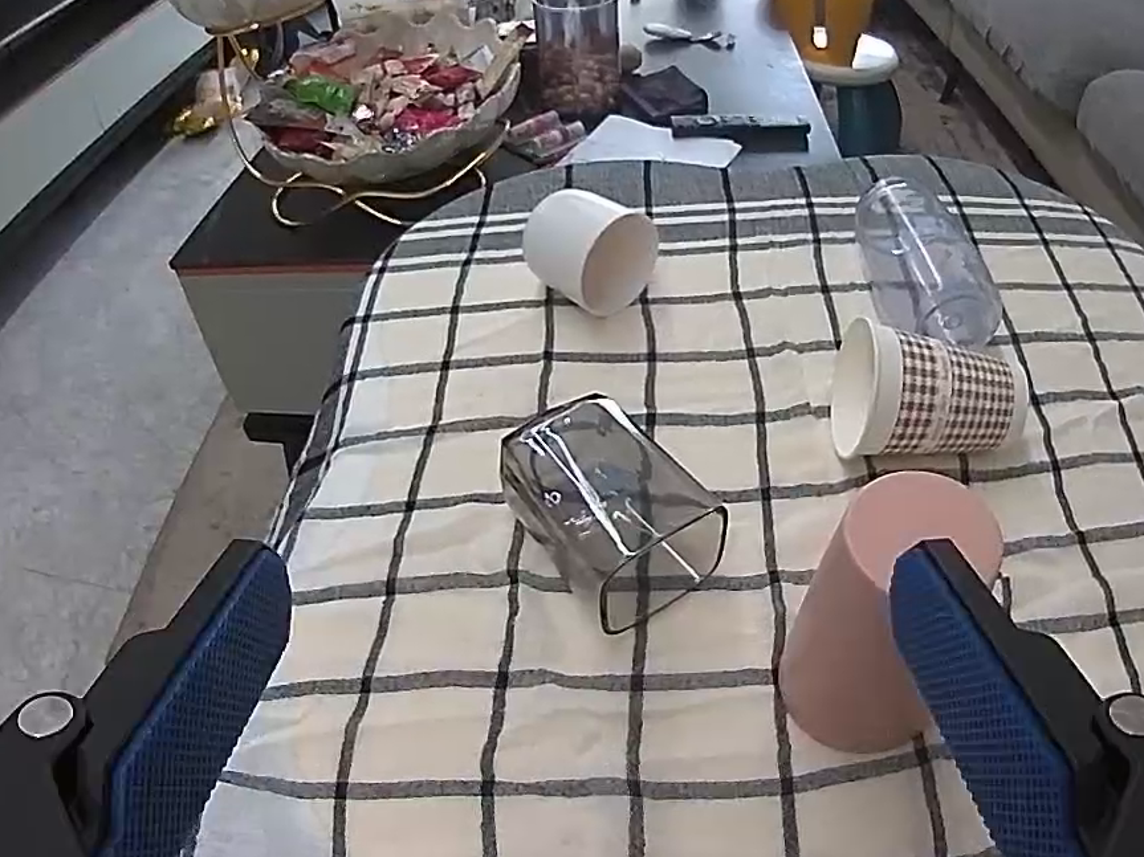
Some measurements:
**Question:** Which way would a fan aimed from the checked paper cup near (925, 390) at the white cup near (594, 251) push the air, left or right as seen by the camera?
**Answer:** left

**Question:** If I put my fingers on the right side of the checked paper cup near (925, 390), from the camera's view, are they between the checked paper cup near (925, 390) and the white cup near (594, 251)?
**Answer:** no

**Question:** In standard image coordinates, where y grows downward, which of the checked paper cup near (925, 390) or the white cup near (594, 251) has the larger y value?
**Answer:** the checked paper cup

